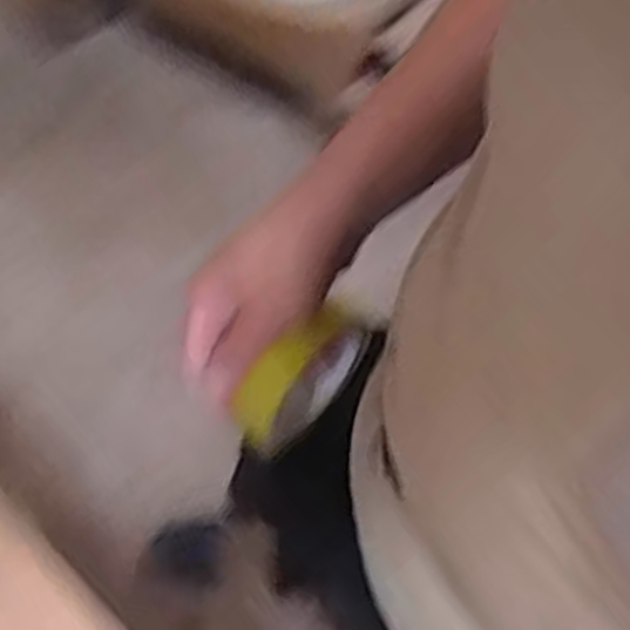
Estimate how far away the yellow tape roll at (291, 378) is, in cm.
52.6
